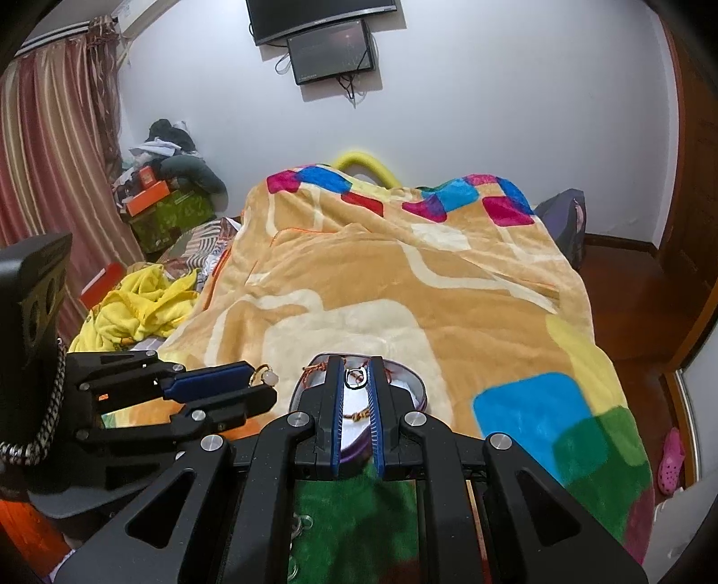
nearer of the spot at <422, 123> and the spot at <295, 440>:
spot at <295, 440>
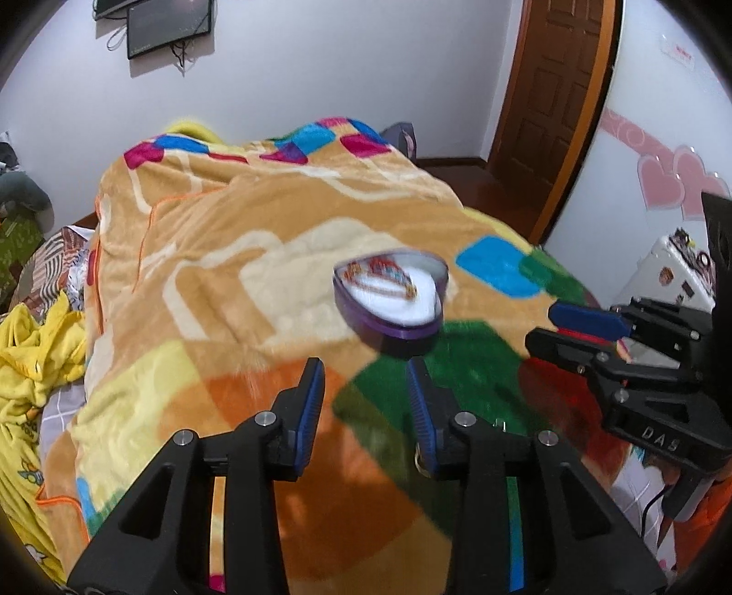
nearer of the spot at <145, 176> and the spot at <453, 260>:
spot at <453, 260>
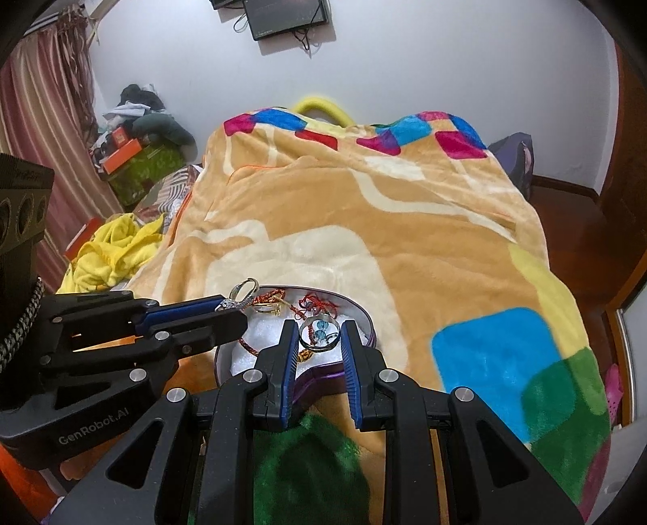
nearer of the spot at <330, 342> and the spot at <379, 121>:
spot at <330, 342>
